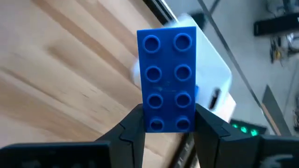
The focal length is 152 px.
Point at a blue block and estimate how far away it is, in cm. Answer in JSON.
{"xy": [167, 79], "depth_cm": 8.6}
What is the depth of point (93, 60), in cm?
24.7
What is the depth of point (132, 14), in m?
0.285
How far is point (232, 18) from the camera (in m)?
2.325
